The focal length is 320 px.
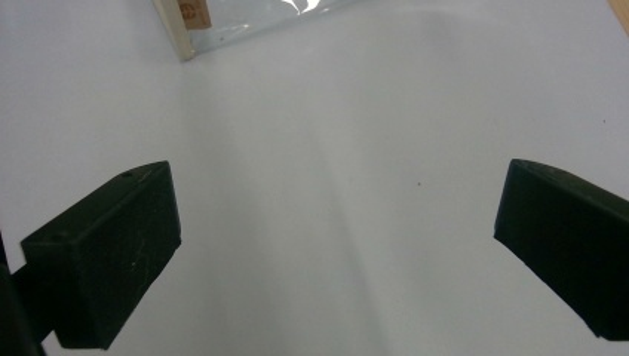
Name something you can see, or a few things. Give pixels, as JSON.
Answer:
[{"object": "clear bag", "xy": [245, 18]}]

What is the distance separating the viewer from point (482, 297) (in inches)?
8.86

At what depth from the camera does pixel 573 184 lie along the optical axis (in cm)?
7.2

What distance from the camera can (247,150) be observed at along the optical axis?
240 millimetres

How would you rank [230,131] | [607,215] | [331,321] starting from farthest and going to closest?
[230,131]
[331,321]
[607,215]

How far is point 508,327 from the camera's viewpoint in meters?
0.222

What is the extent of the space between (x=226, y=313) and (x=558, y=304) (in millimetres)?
233

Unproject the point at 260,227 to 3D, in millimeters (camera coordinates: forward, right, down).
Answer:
(232, -38, 36)

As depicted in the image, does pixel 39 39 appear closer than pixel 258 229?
No

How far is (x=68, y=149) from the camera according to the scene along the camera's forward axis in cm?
23.9

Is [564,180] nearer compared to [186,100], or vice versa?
[564,180]

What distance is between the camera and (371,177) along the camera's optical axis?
9.36 inches

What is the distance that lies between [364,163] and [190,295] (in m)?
0.155

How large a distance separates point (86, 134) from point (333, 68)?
0.634ft

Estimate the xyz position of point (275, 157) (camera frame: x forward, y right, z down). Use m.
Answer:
(0.240, -0.029, -0.015)

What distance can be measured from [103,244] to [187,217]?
18.1cm

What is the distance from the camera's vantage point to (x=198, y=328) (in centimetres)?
22.1

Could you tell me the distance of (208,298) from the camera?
0.224 m
